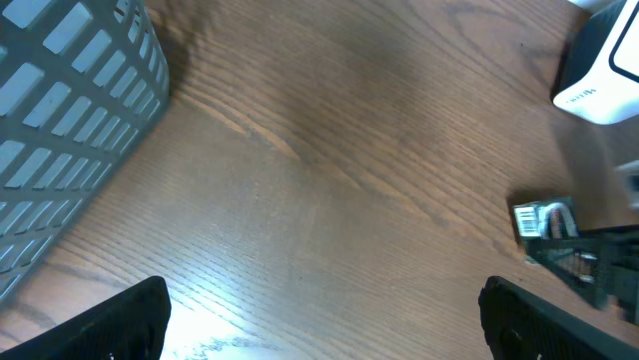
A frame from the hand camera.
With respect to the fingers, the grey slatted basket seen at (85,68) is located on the left.
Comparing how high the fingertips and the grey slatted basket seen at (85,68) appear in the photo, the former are lower.
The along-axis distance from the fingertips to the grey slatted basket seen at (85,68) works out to 0.111 m.
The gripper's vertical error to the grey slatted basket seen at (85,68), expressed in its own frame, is 0.051 m up.
